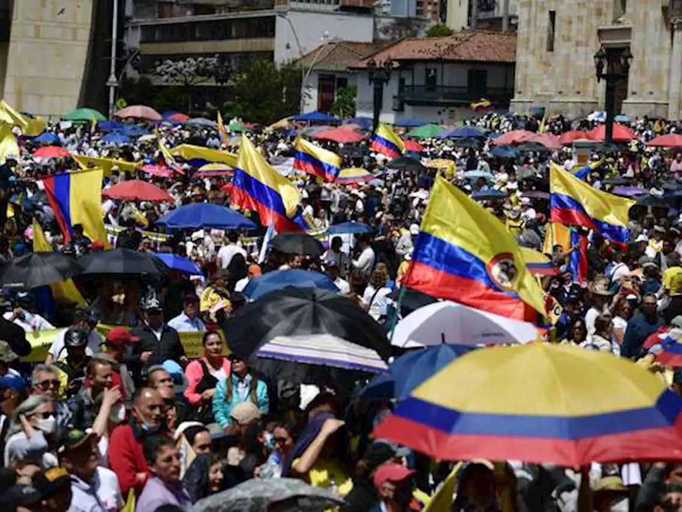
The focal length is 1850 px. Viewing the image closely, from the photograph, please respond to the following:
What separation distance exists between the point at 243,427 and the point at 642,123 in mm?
38474

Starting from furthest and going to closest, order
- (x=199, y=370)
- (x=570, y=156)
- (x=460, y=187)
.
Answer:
(x=570, y=156)
(x=460, y=187)
(x=199, y=370)

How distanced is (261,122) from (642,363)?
6617 centimetres

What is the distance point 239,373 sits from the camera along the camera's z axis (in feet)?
38.6

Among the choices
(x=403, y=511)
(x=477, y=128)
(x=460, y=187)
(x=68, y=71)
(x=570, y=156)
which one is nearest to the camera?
(x=403, y=511)

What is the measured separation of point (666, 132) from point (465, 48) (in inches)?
1414

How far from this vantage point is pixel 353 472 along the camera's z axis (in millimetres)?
9219

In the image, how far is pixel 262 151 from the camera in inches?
1746

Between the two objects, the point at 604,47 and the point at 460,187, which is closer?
the point at 460,187

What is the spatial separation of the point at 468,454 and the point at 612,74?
3082 centimetres

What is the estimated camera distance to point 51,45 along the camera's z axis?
75.8 m

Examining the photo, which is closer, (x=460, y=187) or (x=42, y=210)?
(x=42, y=210)

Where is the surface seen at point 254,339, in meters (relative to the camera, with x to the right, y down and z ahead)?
(-0.53, 0.51, 11.32)

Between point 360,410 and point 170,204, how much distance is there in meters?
16.7

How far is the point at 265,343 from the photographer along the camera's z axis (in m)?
11.0

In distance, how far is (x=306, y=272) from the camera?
15847 millimetres

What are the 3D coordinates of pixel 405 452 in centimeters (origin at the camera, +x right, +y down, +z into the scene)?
(32, 98, 918)

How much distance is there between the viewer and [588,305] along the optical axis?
16748 mm

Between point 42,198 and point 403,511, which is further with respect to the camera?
point 42,198

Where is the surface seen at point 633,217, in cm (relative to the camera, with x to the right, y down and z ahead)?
(410, -54, 2595)

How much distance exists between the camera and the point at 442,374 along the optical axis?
784 centimetres

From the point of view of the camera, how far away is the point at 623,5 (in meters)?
55.6

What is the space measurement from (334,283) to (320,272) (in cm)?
24
